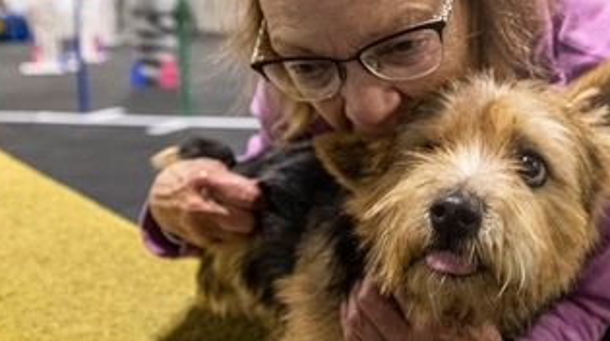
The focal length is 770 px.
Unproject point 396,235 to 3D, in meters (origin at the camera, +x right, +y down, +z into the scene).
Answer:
(0.11, 0.08, 0.92)

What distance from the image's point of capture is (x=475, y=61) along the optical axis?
3.72 ft

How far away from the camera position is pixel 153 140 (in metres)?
5.67

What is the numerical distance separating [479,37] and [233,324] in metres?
0.92

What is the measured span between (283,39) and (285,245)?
449 mm

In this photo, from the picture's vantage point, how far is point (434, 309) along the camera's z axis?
0.94 metres

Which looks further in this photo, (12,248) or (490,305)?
(12,248)

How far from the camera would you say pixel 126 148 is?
5437 millimetres

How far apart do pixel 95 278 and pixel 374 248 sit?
1165mm

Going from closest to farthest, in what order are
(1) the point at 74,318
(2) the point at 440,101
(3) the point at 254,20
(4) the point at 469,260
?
(4) the point at 469,260 < (2) the point at 440,101 < (3) the point at 254,20 < (1) the point at 74,318

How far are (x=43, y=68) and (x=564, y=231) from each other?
472 inches

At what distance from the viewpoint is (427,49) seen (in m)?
1.04

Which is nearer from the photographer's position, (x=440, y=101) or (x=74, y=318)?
(x=440, y=101)

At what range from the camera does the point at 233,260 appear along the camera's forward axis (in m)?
1.56

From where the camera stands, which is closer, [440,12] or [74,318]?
[440,12]

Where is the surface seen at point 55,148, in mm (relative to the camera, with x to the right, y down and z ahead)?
(-1713, -165, 5566)

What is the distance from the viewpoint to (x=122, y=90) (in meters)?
8.90

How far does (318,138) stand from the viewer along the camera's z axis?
3.57 ft

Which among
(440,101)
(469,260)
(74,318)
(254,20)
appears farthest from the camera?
(74,318)

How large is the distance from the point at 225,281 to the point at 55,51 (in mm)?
11496

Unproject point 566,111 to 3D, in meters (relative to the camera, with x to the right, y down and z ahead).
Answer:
(0.35, -0.08, 1.01)

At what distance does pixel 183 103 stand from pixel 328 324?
18.5 feet

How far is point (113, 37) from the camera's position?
1590cm
